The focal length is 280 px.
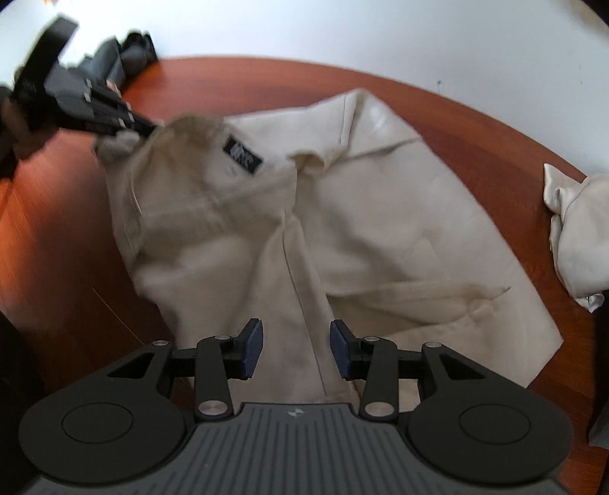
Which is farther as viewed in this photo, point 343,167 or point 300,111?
point 300,111

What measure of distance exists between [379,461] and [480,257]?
0.21 meters

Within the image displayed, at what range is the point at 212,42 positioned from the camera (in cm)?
47.1

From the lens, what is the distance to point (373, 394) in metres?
0.06

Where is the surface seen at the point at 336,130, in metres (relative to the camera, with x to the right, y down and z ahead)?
(0.041, -0.128, 0.267)

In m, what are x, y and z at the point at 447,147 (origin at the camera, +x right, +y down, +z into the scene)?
(0.174, -0.125, 0.279)

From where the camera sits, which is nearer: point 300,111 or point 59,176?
point 300,111

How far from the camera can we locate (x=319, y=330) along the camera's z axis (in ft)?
0.51

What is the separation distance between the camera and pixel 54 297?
23.0 cm

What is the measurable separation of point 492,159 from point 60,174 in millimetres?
652

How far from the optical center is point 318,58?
40.6cm

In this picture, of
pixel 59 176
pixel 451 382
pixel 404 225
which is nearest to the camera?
pixel 451 382

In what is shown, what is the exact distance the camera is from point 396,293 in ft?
0.56

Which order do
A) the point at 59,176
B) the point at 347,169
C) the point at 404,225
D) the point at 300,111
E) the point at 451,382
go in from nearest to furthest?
the point at 451,382, the point at 404,225, the point at 347,169, the point at 300,111, the point at 59,176

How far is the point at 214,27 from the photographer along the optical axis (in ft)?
1.42

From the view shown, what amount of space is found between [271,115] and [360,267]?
0.727 ft

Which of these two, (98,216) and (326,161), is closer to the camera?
(326,161)

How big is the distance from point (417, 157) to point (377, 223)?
0.299ft

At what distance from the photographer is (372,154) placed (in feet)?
0.84

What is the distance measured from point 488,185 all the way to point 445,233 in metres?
0.11

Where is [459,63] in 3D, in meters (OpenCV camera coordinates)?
(0.229, -0.272, 0.281)

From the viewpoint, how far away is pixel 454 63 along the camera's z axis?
28.7 cm

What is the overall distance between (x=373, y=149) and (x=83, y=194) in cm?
37.5
